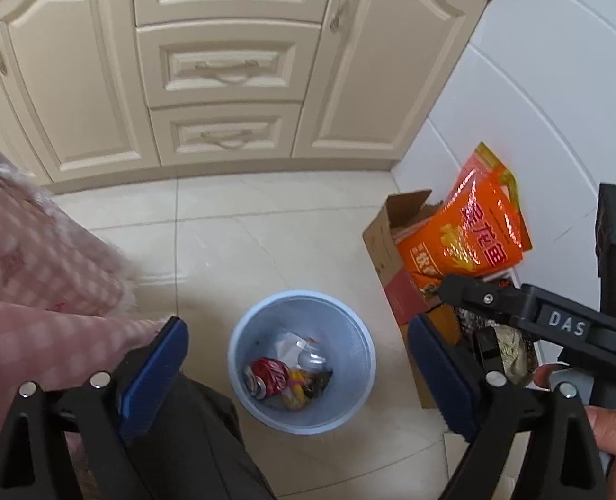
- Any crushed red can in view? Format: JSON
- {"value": true}
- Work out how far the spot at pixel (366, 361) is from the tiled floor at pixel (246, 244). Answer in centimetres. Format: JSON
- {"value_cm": 49.0}
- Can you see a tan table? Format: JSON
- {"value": false}
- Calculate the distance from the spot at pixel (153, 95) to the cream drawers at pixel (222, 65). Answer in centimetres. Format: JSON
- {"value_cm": 18.7}
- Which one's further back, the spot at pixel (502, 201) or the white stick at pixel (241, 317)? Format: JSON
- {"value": null}
